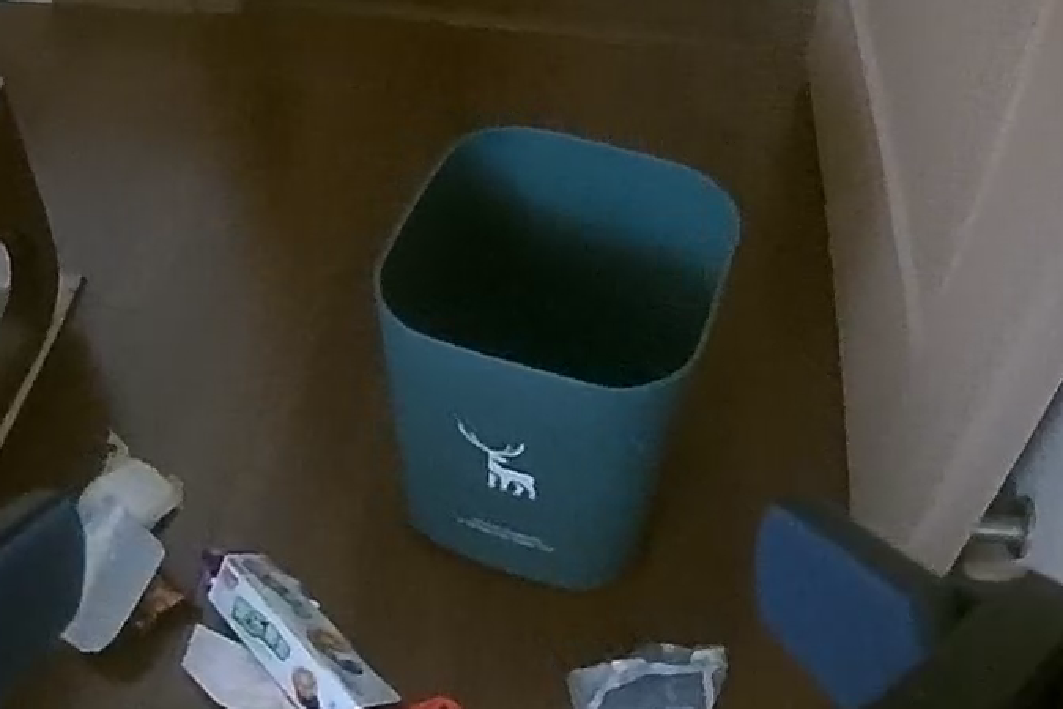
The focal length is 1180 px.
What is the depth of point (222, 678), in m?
0.855
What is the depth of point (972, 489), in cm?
71.2
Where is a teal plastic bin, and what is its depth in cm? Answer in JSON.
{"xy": [547, 285], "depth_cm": 95.6}
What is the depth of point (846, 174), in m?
1.137
